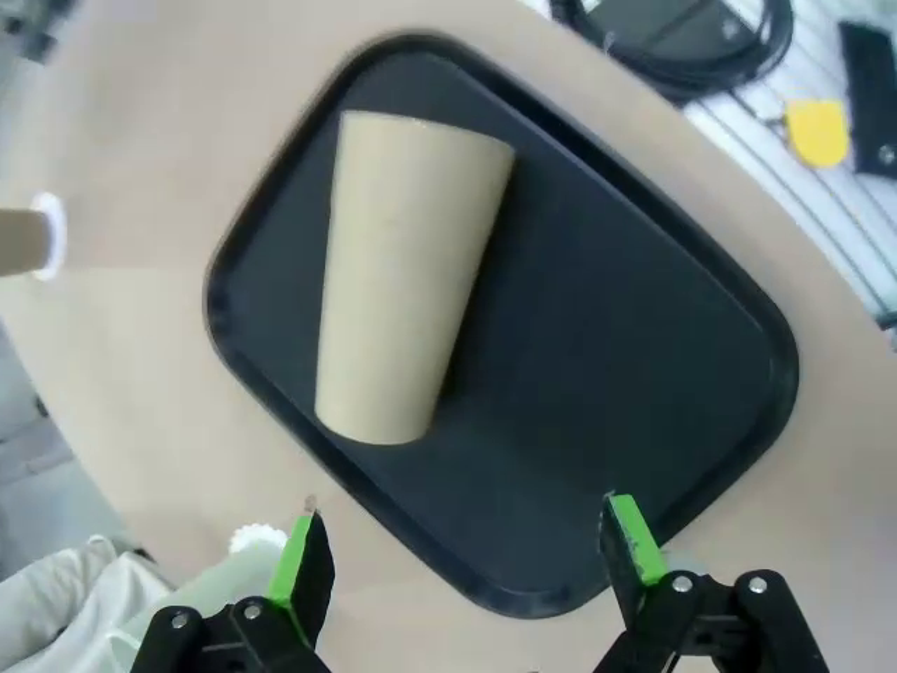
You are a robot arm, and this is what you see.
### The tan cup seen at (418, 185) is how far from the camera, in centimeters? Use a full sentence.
The distance between the lens and the tan cup seen at (418, 185) is 20.8cm.

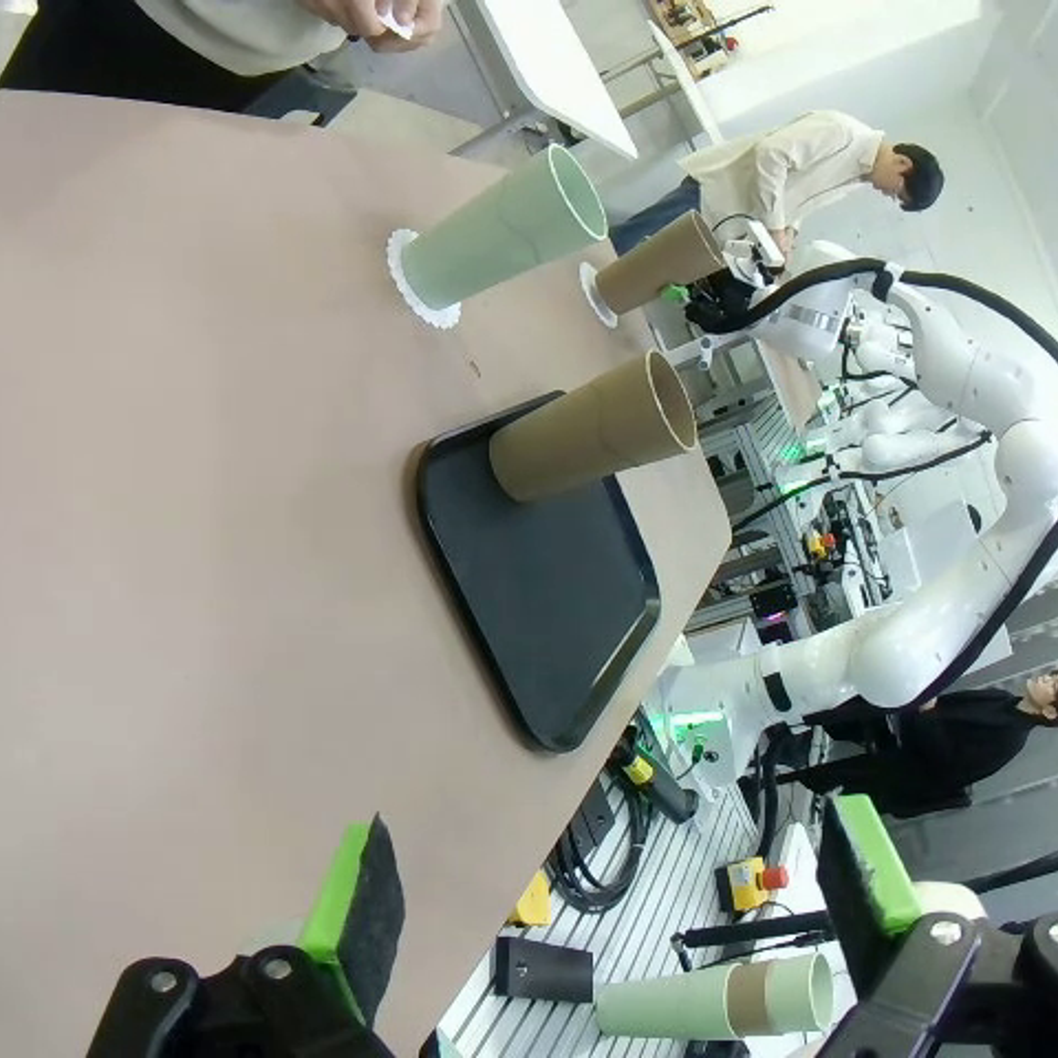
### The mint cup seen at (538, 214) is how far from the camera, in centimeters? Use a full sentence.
The distance between the lens and the mint cup seen at (538, 214) is 57.8cm.

